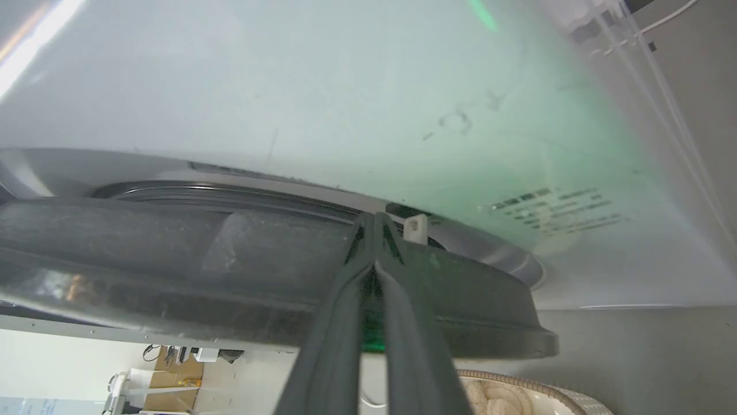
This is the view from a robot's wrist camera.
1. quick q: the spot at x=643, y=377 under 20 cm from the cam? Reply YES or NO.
NO
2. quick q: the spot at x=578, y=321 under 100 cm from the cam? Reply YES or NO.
YES
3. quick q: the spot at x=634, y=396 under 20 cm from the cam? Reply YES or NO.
NO
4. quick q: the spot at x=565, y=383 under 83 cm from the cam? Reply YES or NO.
YES
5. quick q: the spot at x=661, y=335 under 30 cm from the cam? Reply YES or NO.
NO
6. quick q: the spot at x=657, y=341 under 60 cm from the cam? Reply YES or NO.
YES
